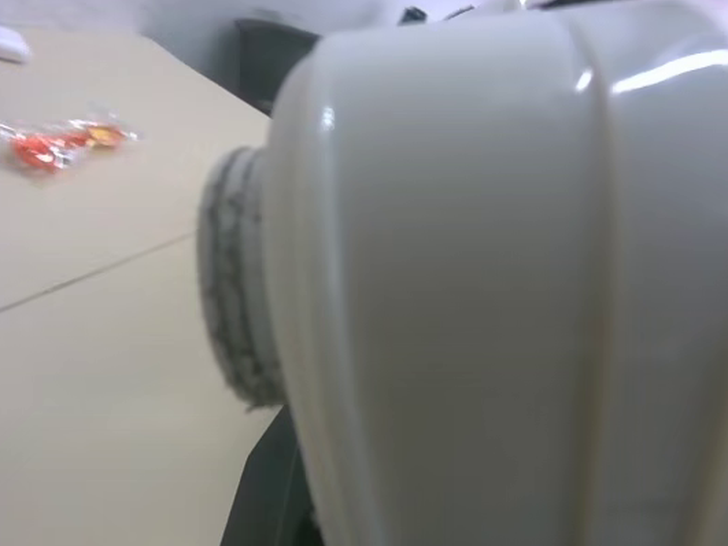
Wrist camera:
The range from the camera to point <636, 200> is 6.4 cm.
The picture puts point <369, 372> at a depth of 7.1 cm.
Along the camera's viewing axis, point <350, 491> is 7.3 cm out.
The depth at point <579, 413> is 7.0 cm.
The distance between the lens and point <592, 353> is 6.9 cm.
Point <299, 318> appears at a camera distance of 7.0 cm.
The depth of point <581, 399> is 7.0 cm.
